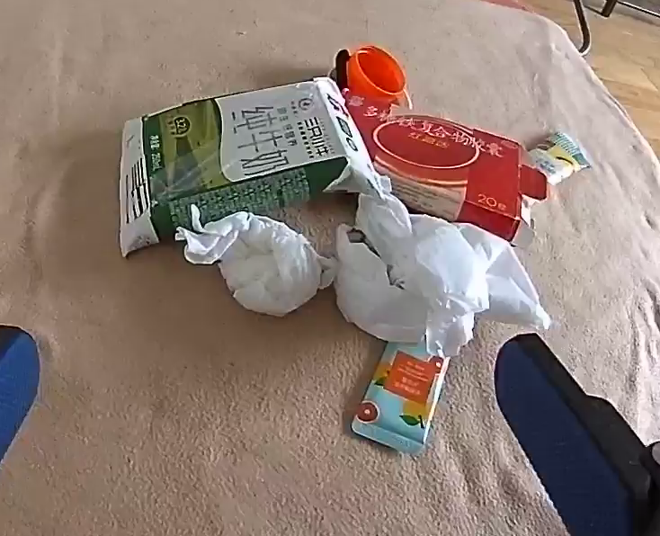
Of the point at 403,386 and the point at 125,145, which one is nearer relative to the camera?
the point at 403,386

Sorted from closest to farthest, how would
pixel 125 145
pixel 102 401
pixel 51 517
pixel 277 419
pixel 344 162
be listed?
pixel 51 517 < pixel 102 401 < pixel 277 419 < pixel 344 162 < pixel 125 145

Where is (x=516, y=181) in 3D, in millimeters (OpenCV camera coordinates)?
(123, -53, 347)

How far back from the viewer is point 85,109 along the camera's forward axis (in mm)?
330

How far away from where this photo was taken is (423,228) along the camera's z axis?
0.272 m

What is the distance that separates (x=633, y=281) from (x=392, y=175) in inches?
8.41

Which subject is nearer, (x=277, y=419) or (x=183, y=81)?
(x=277, y=419)

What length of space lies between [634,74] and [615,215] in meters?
1.262

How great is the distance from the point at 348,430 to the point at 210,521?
0.261 ft

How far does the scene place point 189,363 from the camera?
25.7 centimetres

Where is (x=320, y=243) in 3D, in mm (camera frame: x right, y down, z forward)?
(-5, -14, 321)

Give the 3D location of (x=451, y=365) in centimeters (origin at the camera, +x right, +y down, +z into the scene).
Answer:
(6.7, 5.4, 29.8)

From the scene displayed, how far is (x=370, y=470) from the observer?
254 mm

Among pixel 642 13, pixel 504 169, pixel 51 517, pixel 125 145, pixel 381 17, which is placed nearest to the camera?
pixel 51 517

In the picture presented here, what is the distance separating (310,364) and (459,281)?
8.4 centimetres

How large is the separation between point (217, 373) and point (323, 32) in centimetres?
32.3

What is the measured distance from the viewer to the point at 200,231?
0.860 ft

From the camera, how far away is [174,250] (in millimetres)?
290

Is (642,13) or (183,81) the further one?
(642,13)

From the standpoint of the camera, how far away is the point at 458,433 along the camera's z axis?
27.7cm

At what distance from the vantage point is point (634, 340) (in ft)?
1.132

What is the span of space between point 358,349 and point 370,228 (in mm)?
63

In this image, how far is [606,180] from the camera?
0.450m
